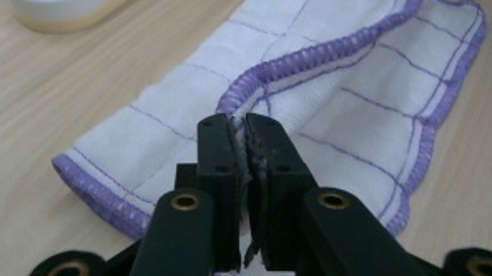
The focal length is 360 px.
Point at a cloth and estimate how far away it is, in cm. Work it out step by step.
Position in the image: (361, 97)
Edges: (230, 19), (403, 227)
Size in pixels = √((403 − 230)² + (227 − 19)²) = 271 px
Real size ≈ 14.9 cm
Distance from the camera = focal length × real size / size in pixels = 360 × 14.9 / 271 = 19.8 cm
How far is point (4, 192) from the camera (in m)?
0.16
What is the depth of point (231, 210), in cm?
7.7
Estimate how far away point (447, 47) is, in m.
0.23
